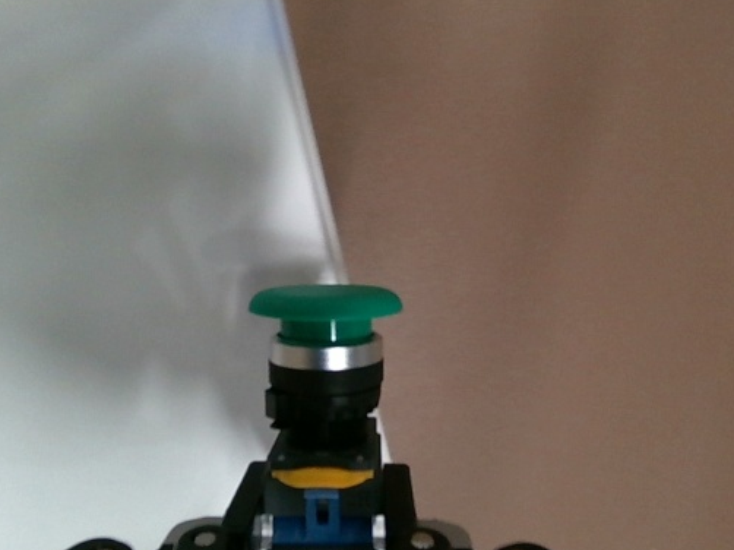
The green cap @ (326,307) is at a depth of 5.3 inches.
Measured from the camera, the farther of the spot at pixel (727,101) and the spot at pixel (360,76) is the spot at pixel (727,101).
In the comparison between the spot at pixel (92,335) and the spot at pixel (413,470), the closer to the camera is the spot at pixel (92,335).
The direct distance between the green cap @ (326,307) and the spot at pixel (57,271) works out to 4.3 inches.
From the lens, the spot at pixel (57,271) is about 7.4 inches away.
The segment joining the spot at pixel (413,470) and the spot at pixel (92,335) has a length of 6.7 inches.
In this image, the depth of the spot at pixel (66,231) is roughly 7.4 inches.
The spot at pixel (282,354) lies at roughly 5.3 inches from the camera.
